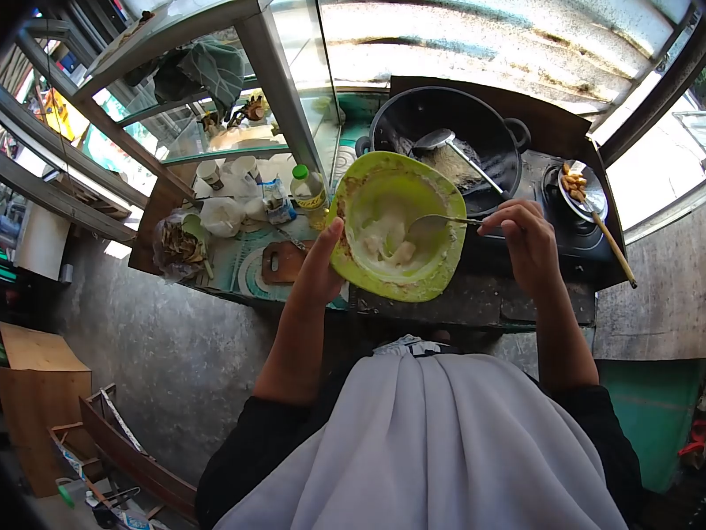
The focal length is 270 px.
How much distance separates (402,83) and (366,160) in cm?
50.1

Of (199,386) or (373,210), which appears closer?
(373,210)

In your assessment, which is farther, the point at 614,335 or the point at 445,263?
the point at 614,335

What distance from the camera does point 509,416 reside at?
16.7 centimetres

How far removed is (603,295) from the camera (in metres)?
1.40

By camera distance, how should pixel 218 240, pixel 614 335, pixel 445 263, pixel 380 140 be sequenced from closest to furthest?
1. pixel 445 263
2. pixel 380 140
3. pixel 218 240
4. pixel 614 335

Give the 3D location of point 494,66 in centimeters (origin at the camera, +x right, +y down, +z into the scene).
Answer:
(37.2, -53.6, 50.9)

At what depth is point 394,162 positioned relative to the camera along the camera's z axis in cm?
31.3

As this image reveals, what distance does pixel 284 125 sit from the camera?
434mm

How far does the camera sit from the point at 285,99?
37.2 cm

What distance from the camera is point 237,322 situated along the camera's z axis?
1.53m

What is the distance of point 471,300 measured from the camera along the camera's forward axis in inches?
26.08

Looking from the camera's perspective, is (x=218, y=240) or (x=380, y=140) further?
(x=218, y=240)

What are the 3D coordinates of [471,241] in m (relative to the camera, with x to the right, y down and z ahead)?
(0.318, -0.064, 0.679)

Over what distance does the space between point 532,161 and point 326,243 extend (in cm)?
77.8

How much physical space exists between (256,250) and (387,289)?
550mm

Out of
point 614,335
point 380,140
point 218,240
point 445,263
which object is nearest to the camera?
point 445,263

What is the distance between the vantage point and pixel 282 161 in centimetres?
80.5

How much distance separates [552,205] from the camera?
25.09 inches

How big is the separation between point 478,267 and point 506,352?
105.0cm

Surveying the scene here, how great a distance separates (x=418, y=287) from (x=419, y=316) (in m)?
0.38

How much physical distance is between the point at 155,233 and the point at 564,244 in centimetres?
127.7

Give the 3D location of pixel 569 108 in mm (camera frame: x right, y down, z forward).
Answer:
(707, -520, 563)
